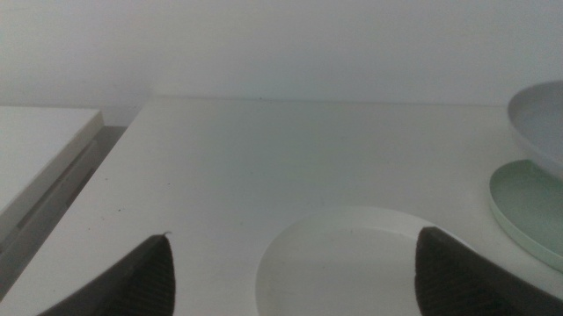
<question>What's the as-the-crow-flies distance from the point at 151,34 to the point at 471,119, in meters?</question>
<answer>around 0.474 meters</answer>
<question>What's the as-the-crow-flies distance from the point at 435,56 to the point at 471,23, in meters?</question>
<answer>around 0.061 meters</answer>
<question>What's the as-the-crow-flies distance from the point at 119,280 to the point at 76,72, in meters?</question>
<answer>around 0.601 meters</answer>
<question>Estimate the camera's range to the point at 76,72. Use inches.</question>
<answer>around 23.7 inches</answer>
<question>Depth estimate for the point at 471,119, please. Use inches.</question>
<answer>around 22.7 inches</answer>
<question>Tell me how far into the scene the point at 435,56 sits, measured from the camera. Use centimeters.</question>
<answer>around 57.6 centimeters</answer>
